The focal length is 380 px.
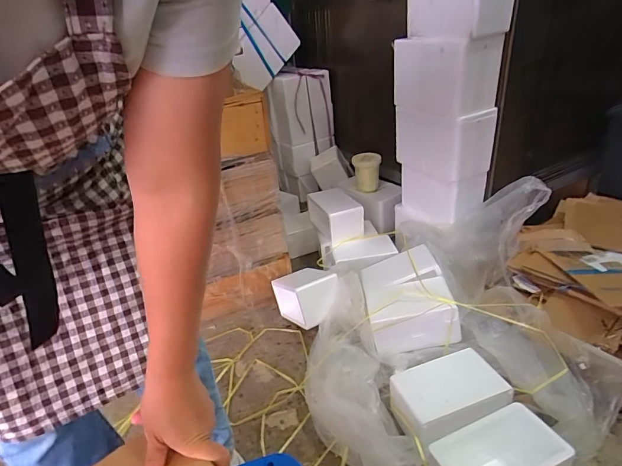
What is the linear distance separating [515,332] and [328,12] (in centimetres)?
158.8

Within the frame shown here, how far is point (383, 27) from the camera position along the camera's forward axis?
164.8 centimetres

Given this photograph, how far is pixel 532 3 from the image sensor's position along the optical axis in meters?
1.03

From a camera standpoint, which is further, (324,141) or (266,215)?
(324,141)

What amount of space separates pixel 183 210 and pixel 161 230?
28mm

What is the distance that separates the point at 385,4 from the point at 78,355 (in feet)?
5.68

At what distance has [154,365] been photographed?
0.39 metres

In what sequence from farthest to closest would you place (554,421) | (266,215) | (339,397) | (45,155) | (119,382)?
(266,215) → (339,397) → (554,421) → (119,382) → (45,155)

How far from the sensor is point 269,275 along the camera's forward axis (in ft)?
4.07

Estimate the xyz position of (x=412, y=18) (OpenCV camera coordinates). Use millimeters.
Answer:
(296, -623, 1104)

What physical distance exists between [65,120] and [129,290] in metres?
0.31

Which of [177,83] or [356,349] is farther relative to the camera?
[356,349]

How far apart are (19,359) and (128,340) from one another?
0.384ft

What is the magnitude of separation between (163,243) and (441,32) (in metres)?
1.00

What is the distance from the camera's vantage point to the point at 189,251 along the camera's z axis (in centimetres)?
35.9

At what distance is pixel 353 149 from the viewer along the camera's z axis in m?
1.79

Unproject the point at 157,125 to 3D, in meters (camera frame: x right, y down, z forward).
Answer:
(-0.116, -0.082, 0.288)

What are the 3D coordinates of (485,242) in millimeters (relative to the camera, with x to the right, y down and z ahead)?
(516, 27, 1123)

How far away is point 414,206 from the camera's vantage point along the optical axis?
1312 millimetres

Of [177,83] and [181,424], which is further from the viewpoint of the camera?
[181,424]

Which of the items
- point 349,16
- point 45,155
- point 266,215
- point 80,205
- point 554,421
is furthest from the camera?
point 349,16

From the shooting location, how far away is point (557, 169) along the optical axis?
124.5cm

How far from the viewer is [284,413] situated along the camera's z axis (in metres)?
0.94
